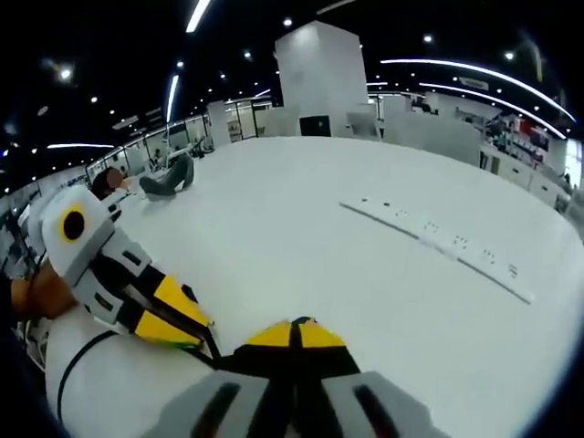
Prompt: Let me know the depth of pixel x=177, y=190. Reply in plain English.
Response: Seen from the camera, pixel x=177, y=190 lies at a depth of 49.1 centimetres.

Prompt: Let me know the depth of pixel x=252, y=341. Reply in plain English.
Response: Seen from the camera, pixel x=252, y=341 lies at a depth of 8.0 centimetres.

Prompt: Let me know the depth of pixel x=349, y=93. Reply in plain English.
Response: Seen from the camera, pixel x=349, y=93 lies at a depth of 227.5 centimetres.

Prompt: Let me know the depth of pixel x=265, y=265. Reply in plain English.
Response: Seen from the camera, pixel x=265, y=265 lies at a depth of 18.3 centimetres.

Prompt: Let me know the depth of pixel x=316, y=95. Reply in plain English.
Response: Seen from the camera, pixel x=316, y=95 lies at a depth of 223.6 centimetres.

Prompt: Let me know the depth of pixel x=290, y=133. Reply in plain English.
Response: Seen from the camera, pixel x=290, y=133 lies at a depth of 130.0 centimetres.

